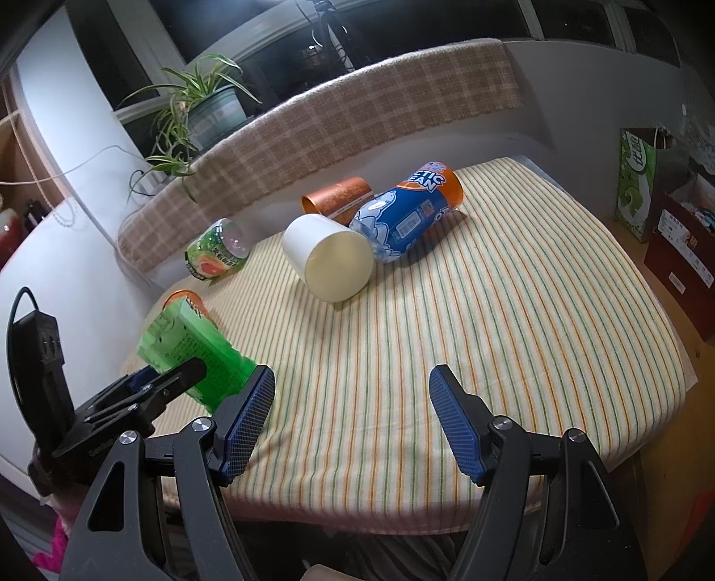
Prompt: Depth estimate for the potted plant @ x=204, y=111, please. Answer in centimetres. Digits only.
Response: 41.7

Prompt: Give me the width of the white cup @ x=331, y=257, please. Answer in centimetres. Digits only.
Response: 6.5

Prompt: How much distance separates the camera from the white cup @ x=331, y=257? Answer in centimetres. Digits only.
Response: 24.7

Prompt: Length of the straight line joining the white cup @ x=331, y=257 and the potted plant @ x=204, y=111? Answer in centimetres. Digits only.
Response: 48.5

